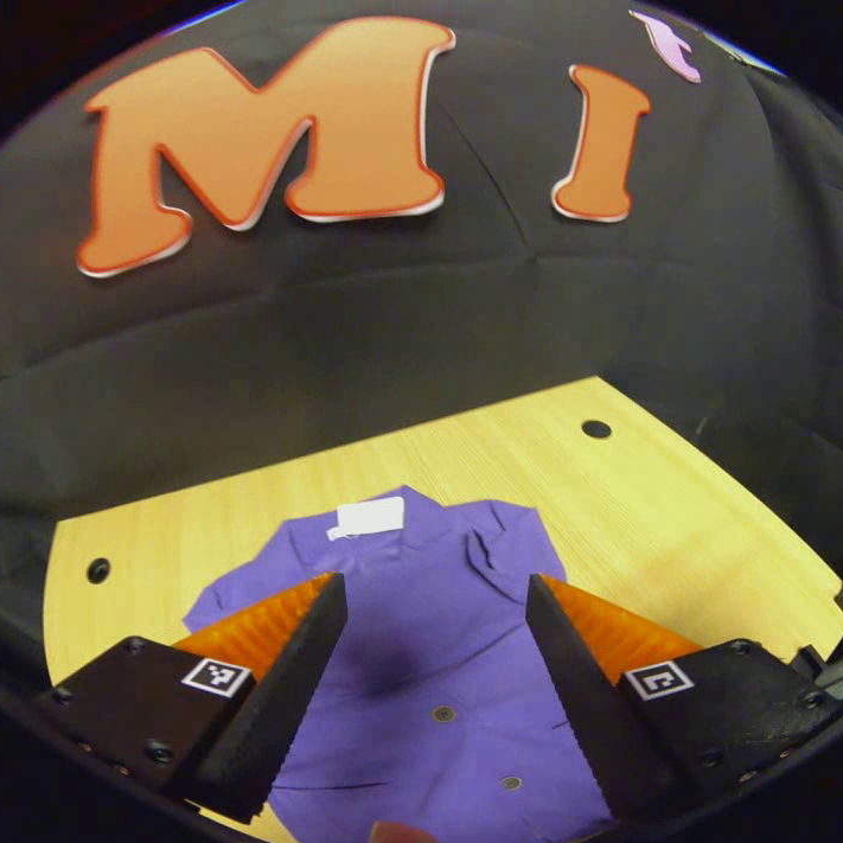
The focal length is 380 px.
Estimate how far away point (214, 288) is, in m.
0.317
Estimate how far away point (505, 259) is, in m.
0.419
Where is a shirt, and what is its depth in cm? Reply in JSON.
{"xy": [439, 640], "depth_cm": 34.9}
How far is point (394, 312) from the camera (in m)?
0.427
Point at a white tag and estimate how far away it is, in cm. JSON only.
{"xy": [370, 517], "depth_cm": 50.0}
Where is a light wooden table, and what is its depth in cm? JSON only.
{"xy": [700, 522], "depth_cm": 46.4}
